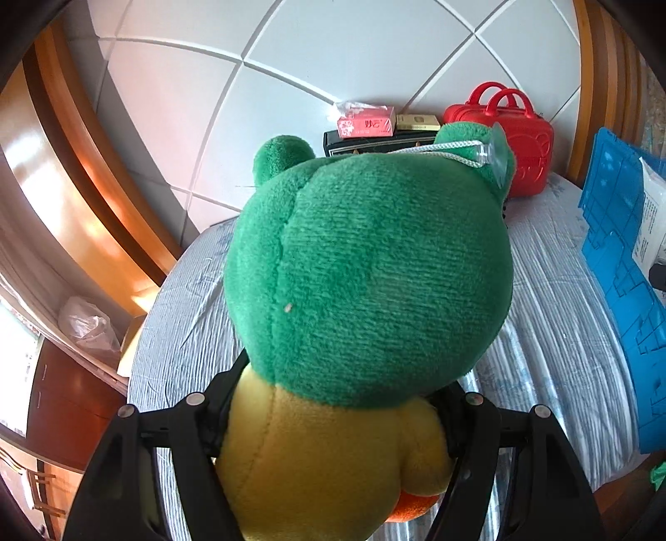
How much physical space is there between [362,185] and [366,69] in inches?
24.76

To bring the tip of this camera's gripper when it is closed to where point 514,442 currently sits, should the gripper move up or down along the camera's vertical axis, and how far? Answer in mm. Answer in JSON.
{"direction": "down", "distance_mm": 17}

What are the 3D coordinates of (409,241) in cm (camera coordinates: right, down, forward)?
(1.9, -1.0, 6.1)

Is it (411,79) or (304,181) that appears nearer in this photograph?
(304,181)

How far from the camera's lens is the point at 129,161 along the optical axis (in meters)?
0.527

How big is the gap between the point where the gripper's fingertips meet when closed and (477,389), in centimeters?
30.4

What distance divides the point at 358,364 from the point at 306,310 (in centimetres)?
1.9

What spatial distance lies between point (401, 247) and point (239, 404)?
0.222 ft

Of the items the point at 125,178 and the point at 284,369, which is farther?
the point at 125,178

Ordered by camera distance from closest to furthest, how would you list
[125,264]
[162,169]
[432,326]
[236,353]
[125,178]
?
1. [432,326]
2. [236,353]
3. [125,178]
4. [162,169]
5. [125,264]

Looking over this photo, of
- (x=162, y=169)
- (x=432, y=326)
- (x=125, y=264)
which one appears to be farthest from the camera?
(x=125, y=264)

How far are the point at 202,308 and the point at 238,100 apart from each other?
1.704ft

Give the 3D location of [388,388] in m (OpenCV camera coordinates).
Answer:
(0.016, 0.029, 0.065)

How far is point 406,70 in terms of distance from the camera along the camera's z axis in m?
0.454

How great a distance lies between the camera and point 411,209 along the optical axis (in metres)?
0.061

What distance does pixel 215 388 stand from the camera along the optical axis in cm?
7.9

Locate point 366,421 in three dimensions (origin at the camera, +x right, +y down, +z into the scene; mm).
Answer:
(10, 40, 65)

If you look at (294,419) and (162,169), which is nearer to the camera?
(294,419)

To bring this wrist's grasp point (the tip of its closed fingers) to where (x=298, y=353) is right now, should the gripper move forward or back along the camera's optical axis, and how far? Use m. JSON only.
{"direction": "back", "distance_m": 0.065}

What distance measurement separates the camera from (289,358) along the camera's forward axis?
67 mm

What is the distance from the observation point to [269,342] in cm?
6.8

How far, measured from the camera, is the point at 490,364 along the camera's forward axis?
0.331 m

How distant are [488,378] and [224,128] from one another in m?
0.785

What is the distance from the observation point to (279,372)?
6.8 centimetres

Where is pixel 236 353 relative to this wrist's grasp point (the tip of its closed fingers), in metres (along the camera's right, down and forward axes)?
(-0.183, 0.101, 0.319)

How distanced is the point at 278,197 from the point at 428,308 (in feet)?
0.168

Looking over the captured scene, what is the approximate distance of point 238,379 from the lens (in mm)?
82
